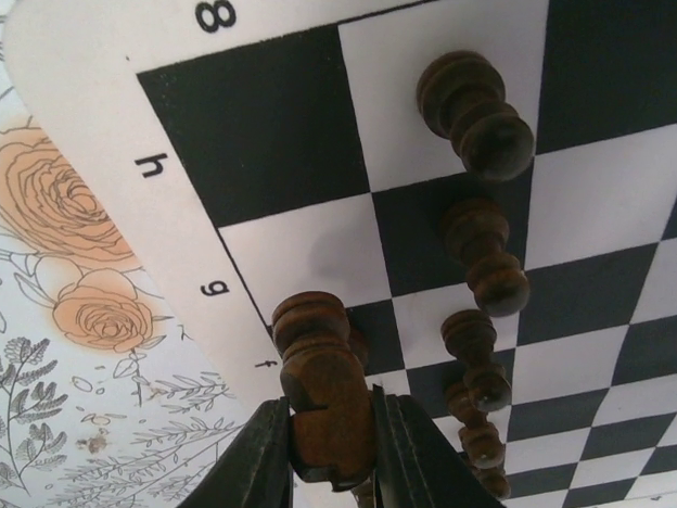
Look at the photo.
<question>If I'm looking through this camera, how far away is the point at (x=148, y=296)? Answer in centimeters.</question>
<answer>Approximately 12.4 centimeters</answer>
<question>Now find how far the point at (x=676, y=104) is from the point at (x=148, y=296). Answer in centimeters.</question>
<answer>Approximately 13.2 centimeters</answer>
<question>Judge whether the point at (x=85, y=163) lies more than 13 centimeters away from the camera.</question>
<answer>No</answer>
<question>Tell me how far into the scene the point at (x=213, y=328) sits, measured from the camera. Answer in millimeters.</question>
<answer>Approximately 132 millimeters</answer>
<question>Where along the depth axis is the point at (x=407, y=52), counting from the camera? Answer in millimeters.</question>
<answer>Approximately 86 millimeters</answer>
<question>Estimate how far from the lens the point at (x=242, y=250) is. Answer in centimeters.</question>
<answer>Approximately 11.4 centimeters</answer>
